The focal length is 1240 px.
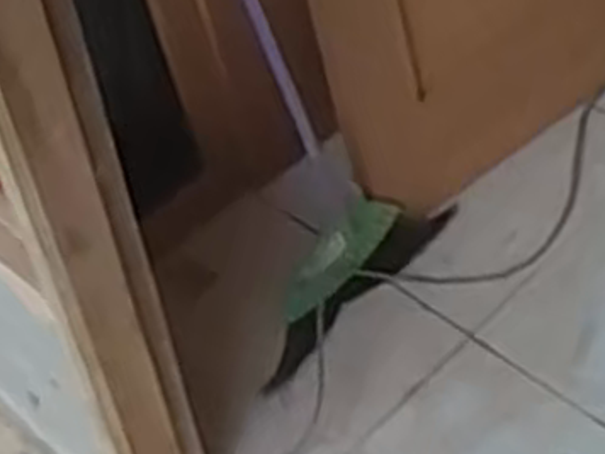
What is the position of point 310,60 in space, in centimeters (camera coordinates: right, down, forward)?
(1.1, -23.8, 175.8)

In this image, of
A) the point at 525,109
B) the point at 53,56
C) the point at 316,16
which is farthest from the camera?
the point at 525,109

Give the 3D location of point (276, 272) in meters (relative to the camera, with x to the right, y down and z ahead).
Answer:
(-0.038, 0.066, 1.823)

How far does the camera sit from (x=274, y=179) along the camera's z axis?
181.2 cm

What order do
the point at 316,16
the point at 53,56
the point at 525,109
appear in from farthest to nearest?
the point at 525,109, the point at 316,16, the point at 53,56

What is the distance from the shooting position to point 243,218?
181.5 centimetres

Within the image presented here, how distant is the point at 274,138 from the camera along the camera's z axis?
1.790 metres

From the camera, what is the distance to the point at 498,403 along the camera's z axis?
1636mm

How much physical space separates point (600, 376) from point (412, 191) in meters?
0.387

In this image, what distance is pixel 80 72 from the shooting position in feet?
3.642

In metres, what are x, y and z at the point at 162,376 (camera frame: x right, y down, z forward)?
(-0.154, 0.165, 1.393)

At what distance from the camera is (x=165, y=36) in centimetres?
172.0

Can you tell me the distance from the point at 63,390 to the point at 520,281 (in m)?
0.655

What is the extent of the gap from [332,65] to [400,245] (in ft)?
0.921

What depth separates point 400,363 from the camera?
1684mm

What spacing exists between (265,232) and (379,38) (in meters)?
0.331

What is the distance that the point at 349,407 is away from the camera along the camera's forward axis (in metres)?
1.643

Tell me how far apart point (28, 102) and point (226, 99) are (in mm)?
706

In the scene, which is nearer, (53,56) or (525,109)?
(53,56)

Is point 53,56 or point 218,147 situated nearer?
point 53,56

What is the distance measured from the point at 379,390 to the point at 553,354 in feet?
0.805

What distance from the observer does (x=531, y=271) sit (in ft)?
5.865
